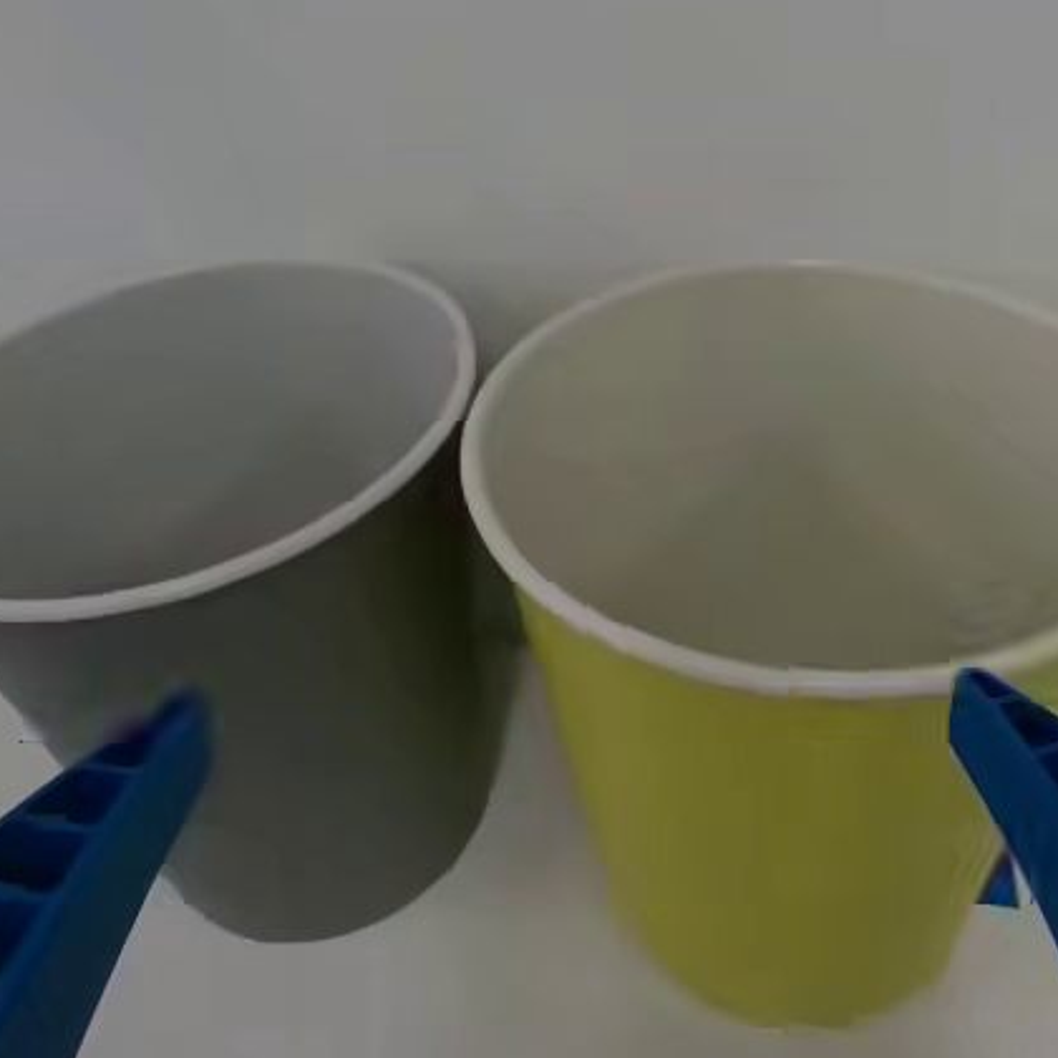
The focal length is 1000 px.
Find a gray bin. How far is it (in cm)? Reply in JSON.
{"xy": [288, 746], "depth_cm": 32.5}
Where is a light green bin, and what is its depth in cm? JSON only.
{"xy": [764, 847], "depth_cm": 27.8}
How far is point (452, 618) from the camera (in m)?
0.365
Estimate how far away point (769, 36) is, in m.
0.342
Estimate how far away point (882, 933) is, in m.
0.315
